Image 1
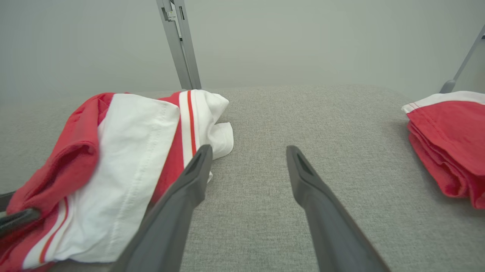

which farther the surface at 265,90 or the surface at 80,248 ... the surface at 265,90
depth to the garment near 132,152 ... 15.1 cm
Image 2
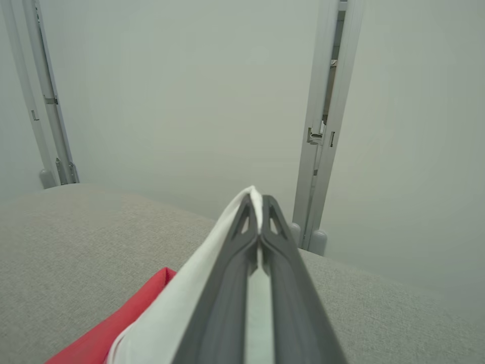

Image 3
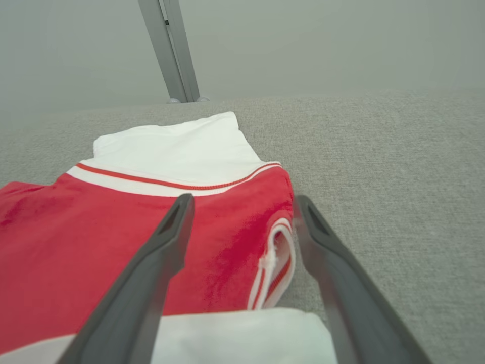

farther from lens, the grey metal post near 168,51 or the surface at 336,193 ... the grey metal post near 168,51
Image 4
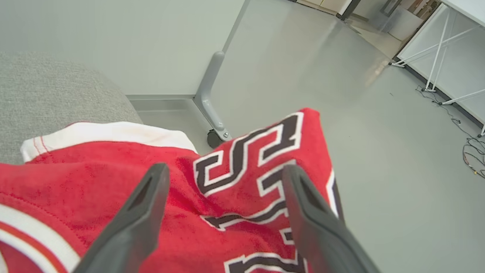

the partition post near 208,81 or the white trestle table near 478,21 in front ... the partition post
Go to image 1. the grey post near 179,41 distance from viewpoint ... 59.1 cm
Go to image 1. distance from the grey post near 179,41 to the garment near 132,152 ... 54.8 cm
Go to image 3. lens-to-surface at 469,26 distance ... 44.3 cm
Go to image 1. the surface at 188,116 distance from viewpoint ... 18.6 cm
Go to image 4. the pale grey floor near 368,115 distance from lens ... 207.9 cm
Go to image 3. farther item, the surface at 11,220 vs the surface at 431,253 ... the surface at 11,220
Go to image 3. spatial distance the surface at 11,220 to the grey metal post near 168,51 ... 47.1 cm
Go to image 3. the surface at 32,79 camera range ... 56.7 cm
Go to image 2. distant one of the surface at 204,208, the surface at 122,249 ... the surface at 204,208
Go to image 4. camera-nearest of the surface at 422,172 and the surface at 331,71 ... the surface at 422,172
